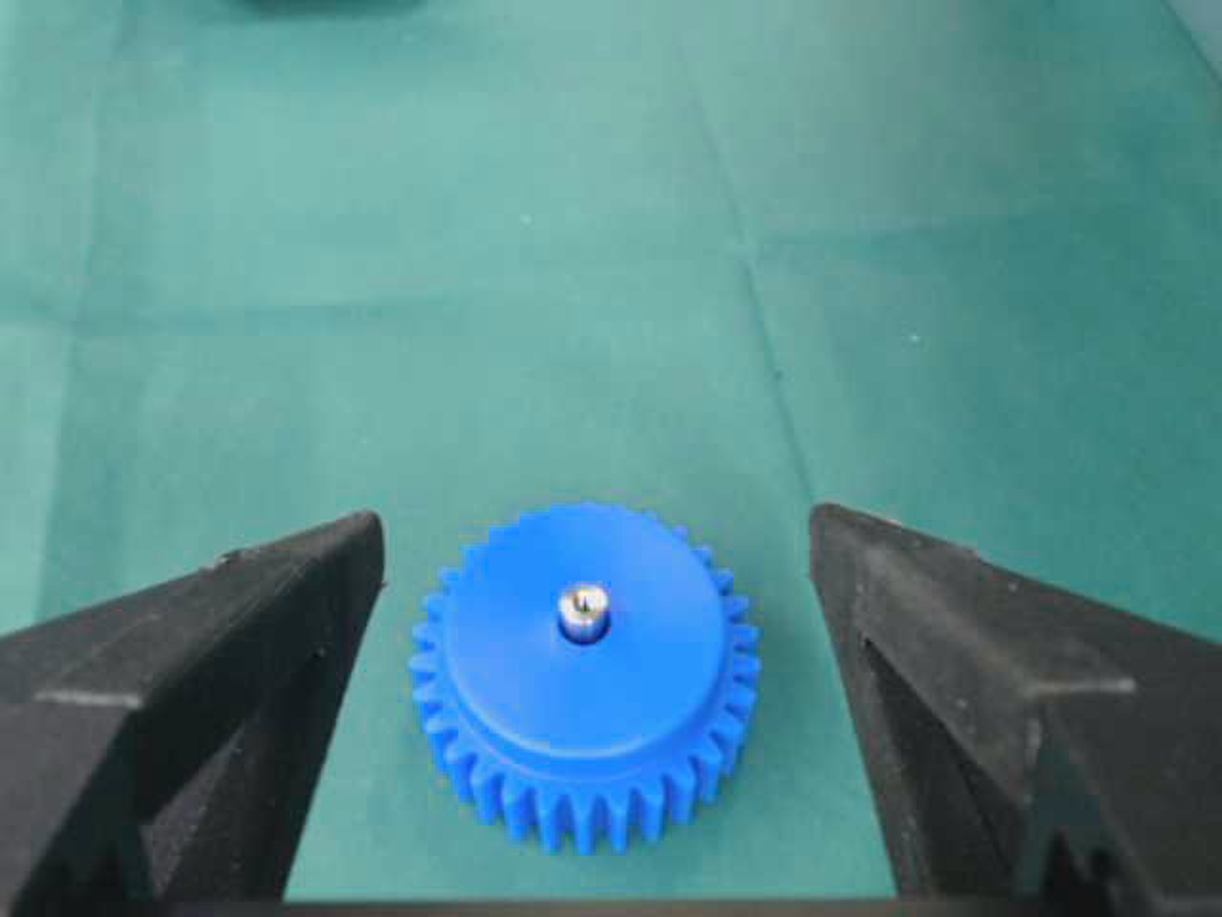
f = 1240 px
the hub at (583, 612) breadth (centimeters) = 1.2
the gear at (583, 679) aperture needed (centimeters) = 8.3
